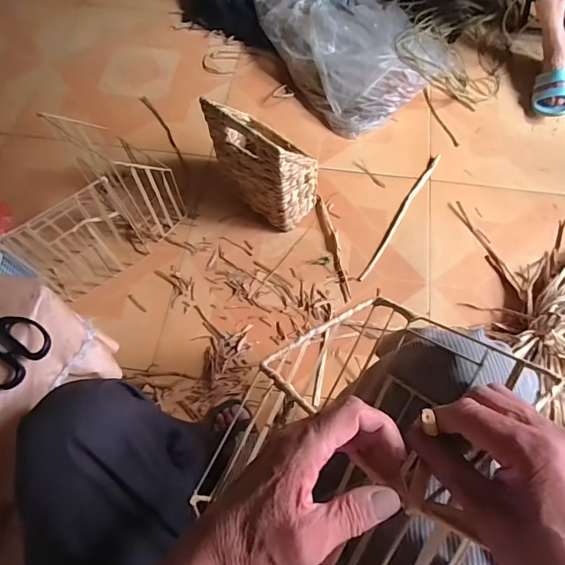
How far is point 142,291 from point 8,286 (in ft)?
1.541

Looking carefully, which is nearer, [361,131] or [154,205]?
[154,205]

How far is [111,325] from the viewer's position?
0.899 metres

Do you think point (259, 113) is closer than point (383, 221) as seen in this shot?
No

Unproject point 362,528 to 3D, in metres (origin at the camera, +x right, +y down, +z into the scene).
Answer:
(0.049, 0.149, 0.242)

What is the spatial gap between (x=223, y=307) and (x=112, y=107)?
758 mm

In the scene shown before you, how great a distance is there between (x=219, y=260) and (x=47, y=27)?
1204mm

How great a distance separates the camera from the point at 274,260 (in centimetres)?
96.8

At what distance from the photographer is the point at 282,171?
0.778m

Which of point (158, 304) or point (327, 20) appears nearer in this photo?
point (158, 304)

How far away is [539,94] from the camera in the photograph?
1118mm

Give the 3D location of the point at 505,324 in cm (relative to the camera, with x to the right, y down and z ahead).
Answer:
(49.2, 9.3, 88.4)

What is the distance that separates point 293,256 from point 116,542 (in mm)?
718

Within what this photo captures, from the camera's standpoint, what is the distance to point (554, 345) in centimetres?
80.7

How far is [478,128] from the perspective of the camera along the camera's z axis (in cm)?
112.5

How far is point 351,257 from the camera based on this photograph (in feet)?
3.165

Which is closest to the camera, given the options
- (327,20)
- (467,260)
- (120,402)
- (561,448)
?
(561,448)

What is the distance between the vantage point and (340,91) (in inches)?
42.25

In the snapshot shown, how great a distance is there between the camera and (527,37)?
120.4cm

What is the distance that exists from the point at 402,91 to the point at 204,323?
0.819 metres

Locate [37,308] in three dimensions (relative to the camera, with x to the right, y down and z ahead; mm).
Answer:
(-285, 31, 467)

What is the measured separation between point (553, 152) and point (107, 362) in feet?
3.892

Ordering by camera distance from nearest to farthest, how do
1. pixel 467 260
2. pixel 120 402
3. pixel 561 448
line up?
pixel 561 448, pixel 120 402, pixel 467 260
